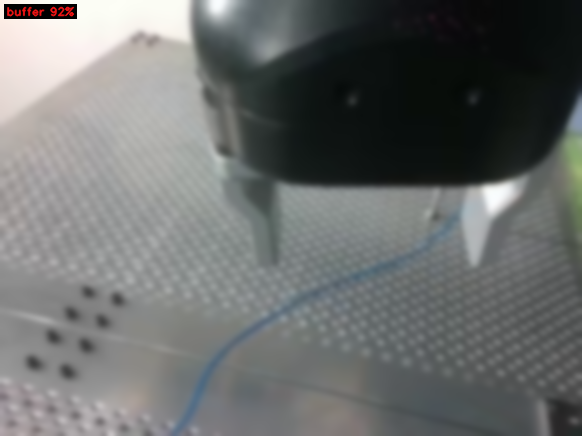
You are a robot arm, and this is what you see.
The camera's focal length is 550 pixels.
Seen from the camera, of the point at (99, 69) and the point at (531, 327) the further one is the point at (99, 69).
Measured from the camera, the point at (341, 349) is 52.7 centimeters away.
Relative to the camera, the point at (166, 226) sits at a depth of 64.9 centimeters.
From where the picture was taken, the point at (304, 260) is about 62.6 centimeters away.
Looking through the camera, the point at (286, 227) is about 67.2 centimeters away.
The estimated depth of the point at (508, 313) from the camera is 59.1 centimeters.
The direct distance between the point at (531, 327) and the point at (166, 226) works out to 42.3 centimeters.
